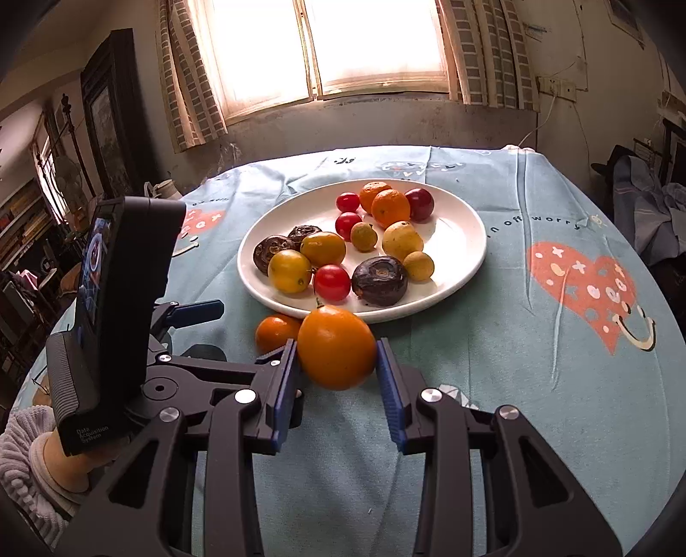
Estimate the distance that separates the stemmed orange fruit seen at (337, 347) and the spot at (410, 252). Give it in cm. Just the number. 14.9
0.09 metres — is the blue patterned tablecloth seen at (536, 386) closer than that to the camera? no
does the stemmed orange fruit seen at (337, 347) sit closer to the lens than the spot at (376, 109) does yes
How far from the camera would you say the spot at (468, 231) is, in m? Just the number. 0.247
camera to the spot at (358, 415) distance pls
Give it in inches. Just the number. 5.8
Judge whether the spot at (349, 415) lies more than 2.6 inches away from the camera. yes
